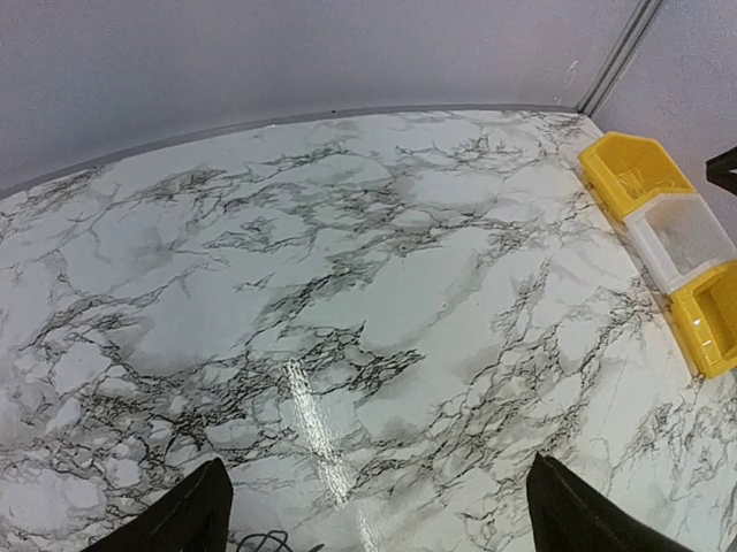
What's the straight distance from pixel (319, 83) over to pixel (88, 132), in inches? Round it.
11 inches
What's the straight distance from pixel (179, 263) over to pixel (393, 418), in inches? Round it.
9 inches
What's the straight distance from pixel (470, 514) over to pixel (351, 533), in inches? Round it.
4 inches
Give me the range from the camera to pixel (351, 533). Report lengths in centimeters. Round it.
24 centimeters
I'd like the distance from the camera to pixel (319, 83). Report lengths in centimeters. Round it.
44 centimeters
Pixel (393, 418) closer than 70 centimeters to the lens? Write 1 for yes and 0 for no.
1
